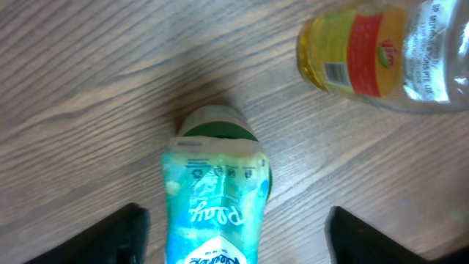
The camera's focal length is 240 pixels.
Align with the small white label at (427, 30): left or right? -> right
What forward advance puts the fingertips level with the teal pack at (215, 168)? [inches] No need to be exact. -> 1 inch
